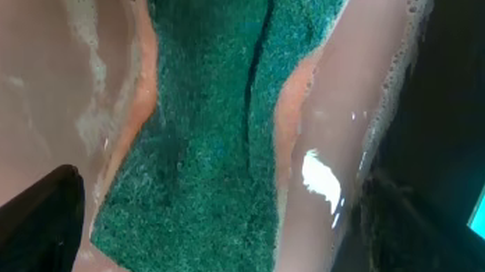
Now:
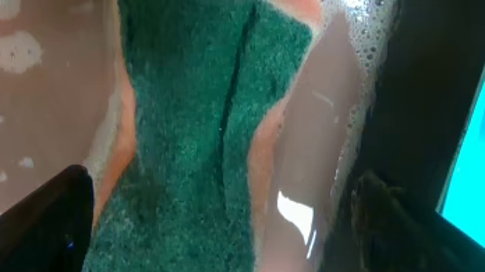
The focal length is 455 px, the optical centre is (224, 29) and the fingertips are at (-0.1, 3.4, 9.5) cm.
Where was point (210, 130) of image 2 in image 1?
[238, 79]
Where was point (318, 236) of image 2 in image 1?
[345, 203]
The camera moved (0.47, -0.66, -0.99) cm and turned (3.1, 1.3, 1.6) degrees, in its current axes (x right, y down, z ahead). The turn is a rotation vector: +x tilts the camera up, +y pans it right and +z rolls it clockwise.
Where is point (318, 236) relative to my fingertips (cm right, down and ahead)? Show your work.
In image 1: (345, 203)
Lens distortion: small
With the camera's turn undone = (345, 203) rotated by (-3.1, -1.3, -1.6) degrees = (342, 227)
Disparity in x = 342 - 318 = 24 px
Pixels from centre = 342 - 224 = 118 px
Depth = (focal length · move right - pixels from centre · move ahead) / disparity = (455 · 0.47 - 118 · (-0.99)) / 24 = (213.85 - (-116.82)) / 24 = 330.67 / 24 = 13.8 cm
Right of the camera = (x - centre x) · depth / focal length = (318 - 224) · 13.8 / 455 = 2.9 cm
Down from the camera = (y - centre y) · depth / focal length = (236 - 29) · 13.8 / 455 = 6.3 cm
From the fingertips = (right, down, depth) - fingertips = (2.9, 6.3, 13.8) - (-0.1, 3.4, 9.5) = (3.0, 2.9, 4.3) cm
Would the fingertips close on that exact spot? no
